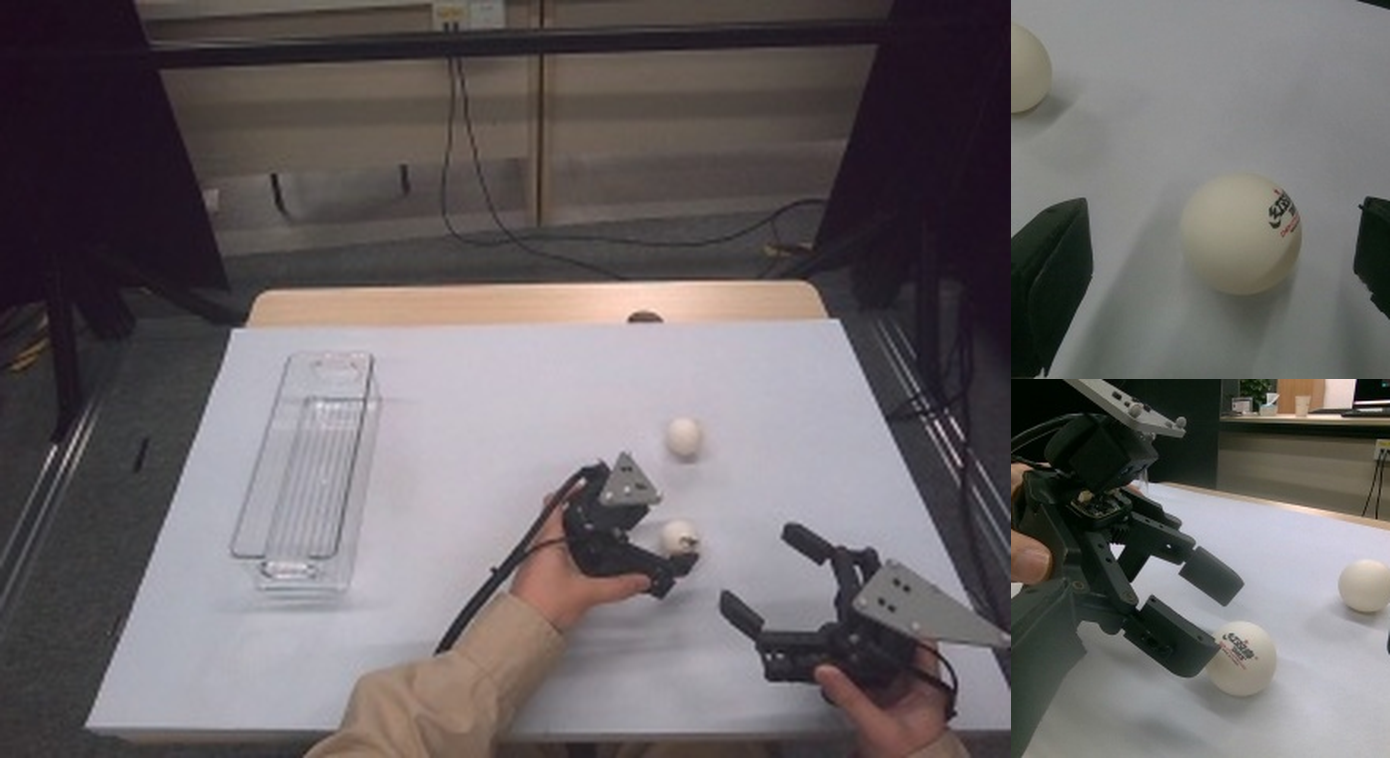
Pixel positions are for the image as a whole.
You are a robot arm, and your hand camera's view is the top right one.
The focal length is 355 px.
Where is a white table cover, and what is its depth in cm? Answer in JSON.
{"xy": [1185, 90], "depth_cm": 19.5}
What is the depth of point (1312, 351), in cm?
11.6
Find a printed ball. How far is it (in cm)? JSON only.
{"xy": [1242, 235], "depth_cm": 10.0}
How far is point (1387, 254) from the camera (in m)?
0.08
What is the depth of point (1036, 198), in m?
0.14
